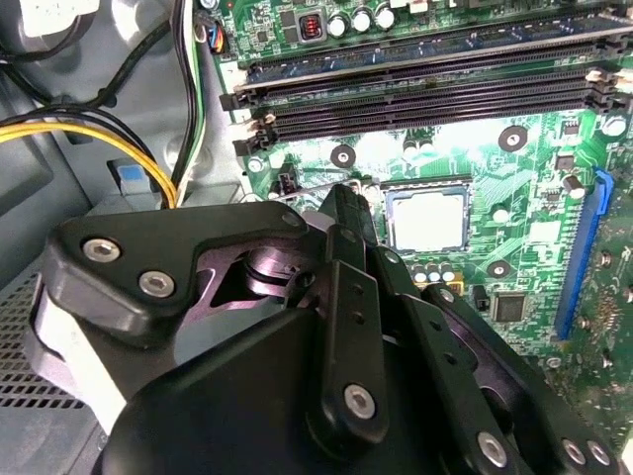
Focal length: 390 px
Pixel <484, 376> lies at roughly 4.1 in from the camera.
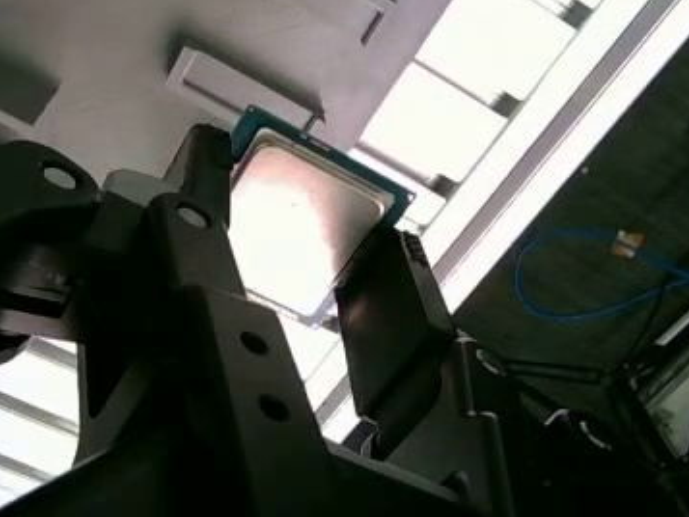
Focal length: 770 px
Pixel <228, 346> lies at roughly 3.3 in from the camera.
